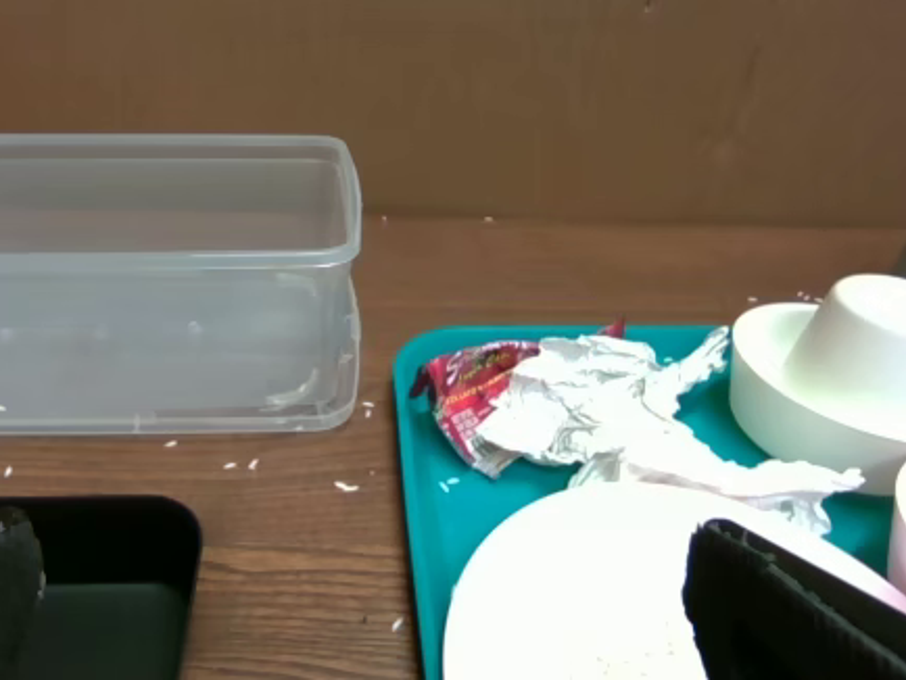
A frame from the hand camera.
What's the range from the camera to the bowl located at (800, 414)? Reply in plain English. -> I'd estimate 308 mm.
The cup located at (886, 336): nearer than 200 mm to the end effector's fingertips? -> No.
Tell me the sideways distance I'd have to cover to line up with the bowl located at (800, 414). Reply in plain English. -> Best guess: 199 mm to the right.
